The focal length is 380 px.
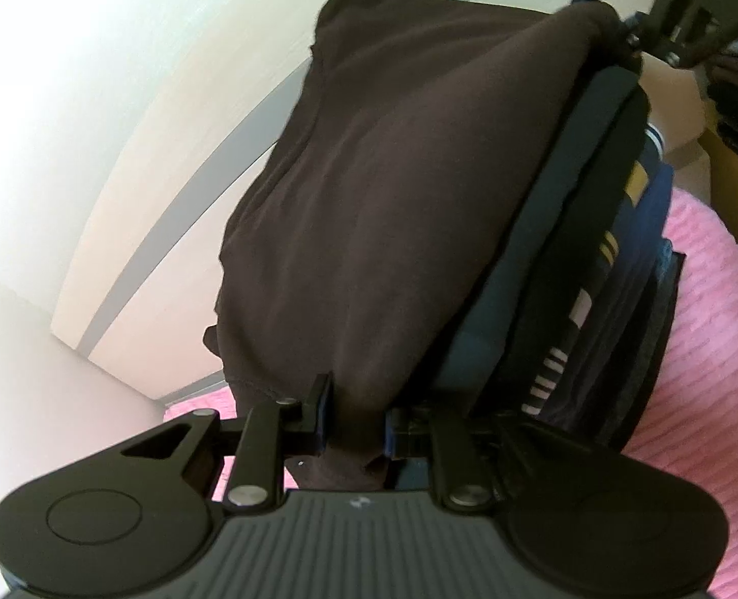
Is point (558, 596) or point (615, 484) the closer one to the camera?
point (558, 596)

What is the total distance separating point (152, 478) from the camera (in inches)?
2.40

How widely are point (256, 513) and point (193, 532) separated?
0.013 meters

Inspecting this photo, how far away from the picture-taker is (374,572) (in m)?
0.045

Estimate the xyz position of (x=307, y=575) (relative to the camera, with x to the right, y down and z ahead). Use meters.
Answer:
(-0.009, 0.039, 0.044)

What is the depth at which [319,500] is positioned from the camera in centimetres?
6.2

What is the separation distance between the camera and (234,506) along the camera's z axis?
2.31 inches

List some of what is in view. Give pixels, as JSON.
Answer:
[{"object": "dark brown soft cotton garment", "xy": [392, 215]}]

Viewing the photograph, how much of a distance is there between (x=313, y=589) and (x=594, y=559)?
42 mm

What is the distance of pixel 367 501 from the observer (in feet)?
0.203

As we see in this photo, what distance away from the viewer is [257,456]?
7.6cm

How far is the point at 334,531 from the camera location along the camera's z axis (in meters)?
0.054

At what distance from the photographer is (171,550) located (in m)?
0.044

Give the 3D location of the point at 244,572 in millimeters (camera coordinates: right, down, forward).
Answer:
(-18, 40, 43)
